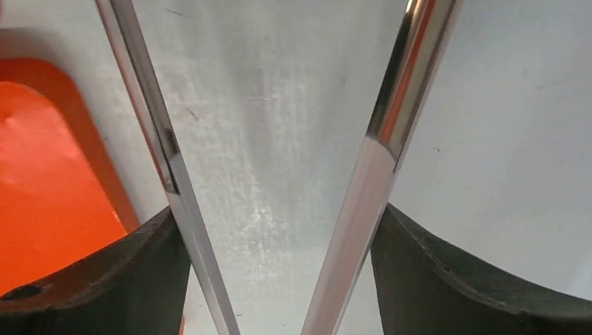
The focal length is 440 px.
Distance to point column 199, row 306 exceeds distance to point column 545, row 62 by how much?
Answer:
Approximately 106 mm
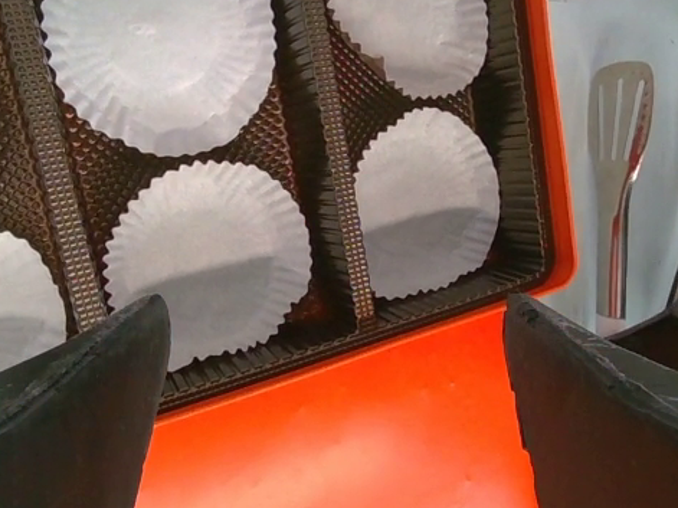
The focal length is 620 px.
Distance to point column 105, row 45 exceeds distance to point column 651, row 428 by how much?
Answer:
Approximately 165 mm
